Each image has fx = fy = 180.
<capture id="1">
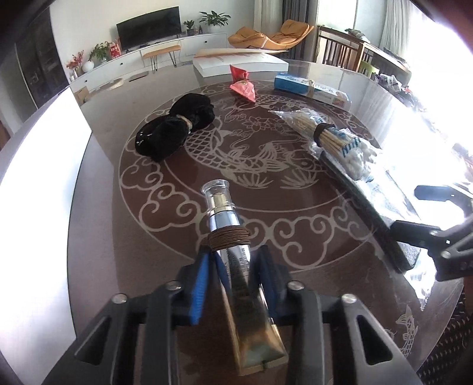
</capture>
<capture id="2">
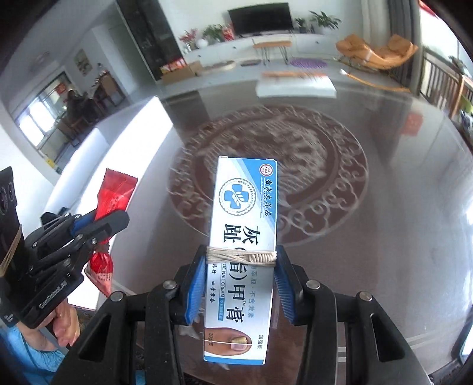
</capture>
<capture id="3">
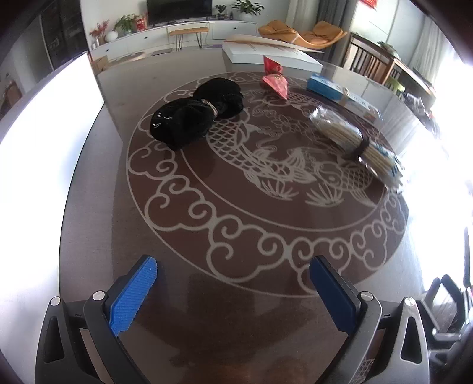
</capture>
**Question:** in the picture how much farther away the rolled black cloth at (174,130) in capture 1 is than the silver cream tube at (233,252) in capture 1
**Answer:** Roughly 0.045 meters.

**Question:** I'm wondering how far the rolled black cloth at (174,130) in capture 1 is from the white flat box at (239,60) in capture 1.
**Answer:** Roughly 0.310 meters.

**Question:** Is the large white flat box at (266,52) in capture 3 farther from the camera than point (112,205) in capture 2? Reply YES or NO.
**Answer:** YES.

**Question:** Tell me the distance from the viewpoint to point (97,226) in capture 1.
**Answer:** Roughly 0.143 meters.

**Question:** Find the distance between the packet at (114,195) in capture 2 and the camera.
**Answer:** Roughly 0.127 meters.

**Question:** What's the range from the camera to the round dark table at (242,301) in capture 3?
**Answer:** Roughly 0.107 meters.

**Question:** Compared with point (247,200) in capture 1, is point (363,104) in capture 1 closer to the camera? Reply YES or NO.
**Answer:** NO.

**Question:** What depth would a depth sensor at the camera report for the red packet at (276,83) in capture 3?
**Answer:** Roughly 0.201 meters.

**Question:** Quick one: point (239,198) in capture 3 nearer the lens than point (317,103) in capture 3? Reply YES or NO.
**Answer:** YES.

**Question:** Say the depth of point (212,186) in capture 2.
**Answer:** Roughly 0.290 meters.

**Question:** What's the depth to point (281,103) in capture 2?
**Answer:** Roughly 0.379 meters.

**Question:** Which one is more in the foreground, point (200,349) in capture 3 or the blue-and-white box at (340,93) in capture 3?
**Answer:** Point (200,349) in capture 3.

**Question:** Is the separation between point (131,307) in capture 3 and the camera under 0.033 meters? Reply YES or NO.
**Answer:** NO.

